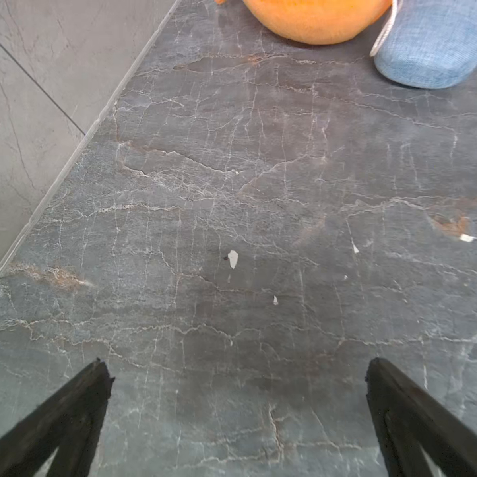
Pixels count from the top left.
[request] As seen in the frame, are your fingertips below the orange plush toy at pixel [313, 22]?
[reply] Yes.
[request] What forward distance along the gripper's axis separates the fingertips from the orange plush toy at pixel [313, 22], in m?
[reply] 0.148 metres more.
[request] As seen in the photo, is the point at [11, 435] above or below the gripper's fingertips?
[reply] In the photo, the point at [11, 435] is below the gripper's fingertips.
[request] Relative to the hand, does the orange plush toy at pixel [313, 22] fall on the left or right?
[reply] Looks like right.
